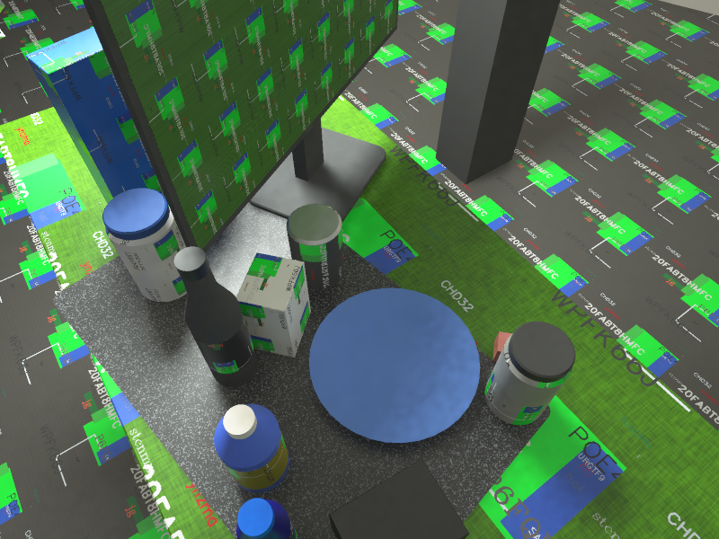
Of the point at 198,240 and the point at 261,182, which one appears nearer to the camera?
the point at 198,240

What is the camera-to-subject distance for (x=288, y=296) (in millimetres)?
618

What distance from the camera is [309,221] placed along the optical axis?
69.7 cm

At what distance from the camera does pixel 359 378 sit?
67.8cm

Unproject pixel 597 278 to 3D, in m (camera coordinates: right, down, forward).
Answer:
(0.828, 0.033, 1.832)

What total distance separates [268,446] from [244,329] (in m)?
0.14

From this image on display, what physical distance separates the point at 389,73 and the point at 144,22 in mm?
2276

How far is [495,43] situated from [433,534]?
1.51 m

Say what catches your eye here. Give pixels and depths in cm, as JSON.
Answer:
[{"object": "jar", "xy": [529, 372], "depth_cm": 54.3}, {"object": "box", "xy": [275, 304], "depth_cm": 61.2}, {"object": "bottle", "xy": [264, 521], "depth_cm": 44.6}]

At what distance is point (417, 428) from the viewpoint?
0.62m

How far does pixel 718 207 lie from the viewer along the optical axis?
2033 mm

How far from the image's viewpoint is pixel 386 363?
69.0 centimetres

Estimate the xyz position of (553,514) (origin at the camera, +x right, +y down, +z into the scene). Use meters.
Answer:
(0.216, 0.273, 0.587)

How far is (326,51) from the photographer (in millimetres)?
755

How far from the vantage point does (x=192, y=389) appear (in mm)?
673

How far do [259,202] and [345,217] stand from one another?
14.3 centimetres

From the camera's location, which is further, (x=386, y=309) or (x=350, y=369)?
(x=386, y=309)

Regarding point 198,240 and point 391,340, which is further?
point 391,340
